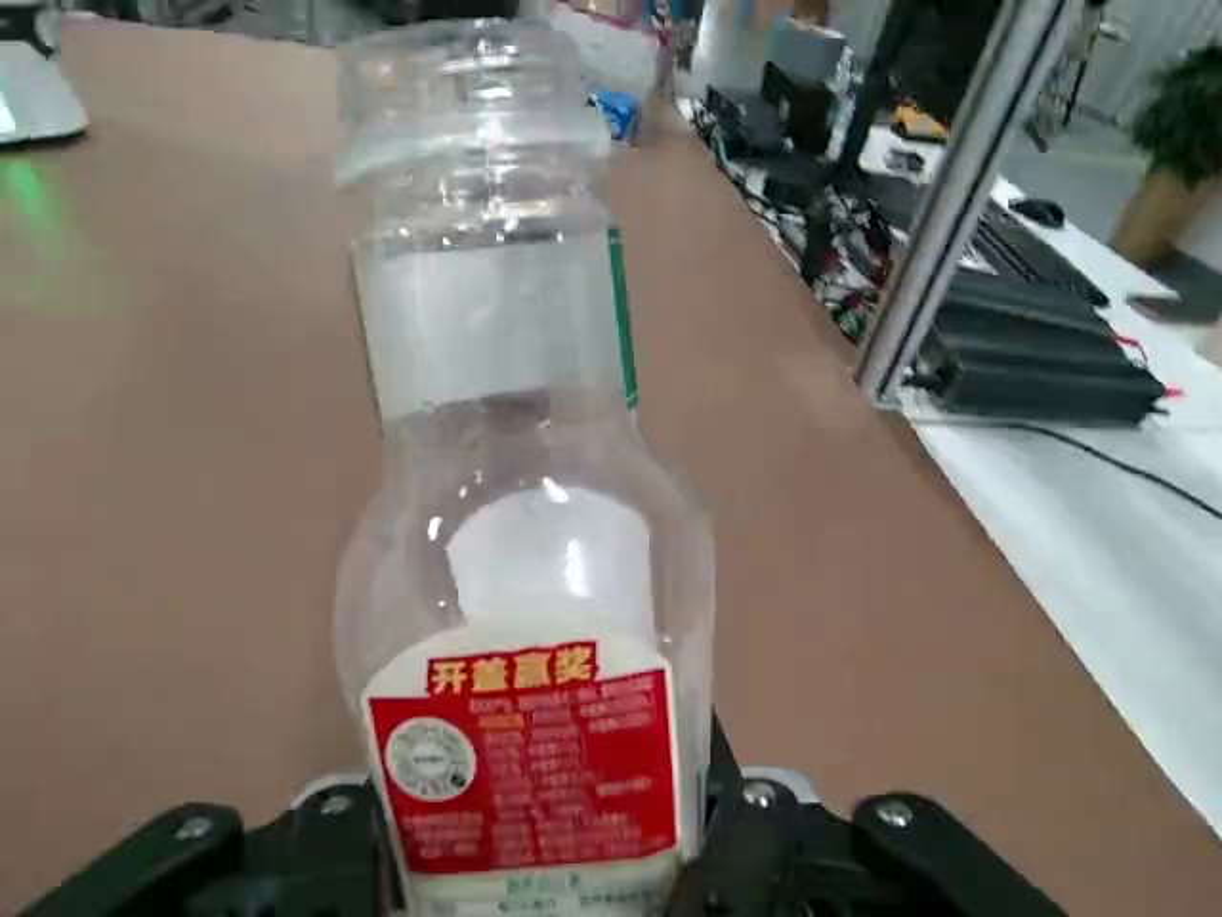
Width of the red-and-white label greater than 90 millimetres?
no
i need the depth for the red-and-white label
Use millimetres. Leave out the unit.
102
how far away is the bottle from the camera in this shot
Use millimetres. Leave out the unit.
99
